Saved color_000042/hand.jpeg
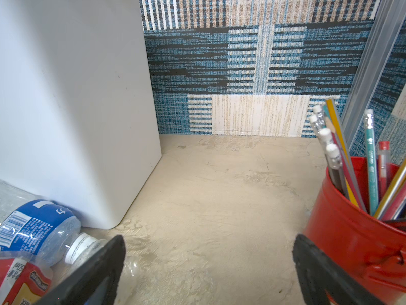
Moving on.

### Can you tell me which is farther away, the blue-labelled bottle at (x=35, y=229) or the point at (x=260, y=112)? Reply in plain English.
Between the blue-labelled bottle at (x=35, y=229) and the point at (x=260, y=112), the one lying at greater depth is the point at (x=260, y=112).

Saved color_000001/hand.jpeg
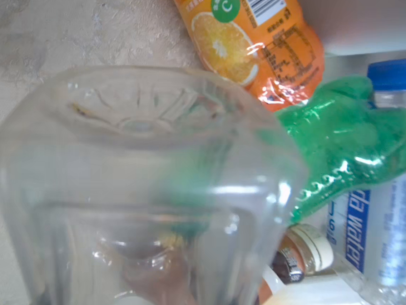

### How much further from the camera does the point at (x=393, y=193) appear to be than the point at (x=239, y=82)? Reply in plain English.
With the point at (x=239, y=82) set to zero depth, the point at (x=393, y=193) sits at 0.046 m.

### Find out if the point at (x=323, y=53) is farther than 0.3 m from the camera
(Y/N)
N.

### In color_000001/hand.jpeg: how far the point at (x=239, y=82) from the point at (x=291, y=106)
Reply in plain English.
The 3D distance between the point at (x=239, y=82) and the point at (x=291, y=106) comes to 0.031 m.

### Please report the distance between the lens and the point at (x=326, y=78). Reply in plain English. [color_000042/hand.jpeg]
The camera sees the point at (x=326, y=78) at a depth of 0.404 m.

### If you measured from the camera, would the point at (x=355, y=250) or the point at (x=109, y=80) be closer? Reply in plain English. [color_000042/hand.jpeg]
In the depth comparison of the point at (x=355, y=250) and the point at (x=109, y=80), the closer one is the point at (x=355, y=250).

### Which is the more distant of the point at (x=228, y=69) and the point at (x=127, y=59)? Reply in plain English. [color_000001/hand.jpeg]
Depth comparison of the point at (x=228, y=69) and the point at (x=127, y=59): the farther is the point at (x=127, y=59).

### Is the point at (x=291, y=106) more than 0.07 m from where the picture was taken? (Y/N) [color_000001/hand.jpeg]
Y.

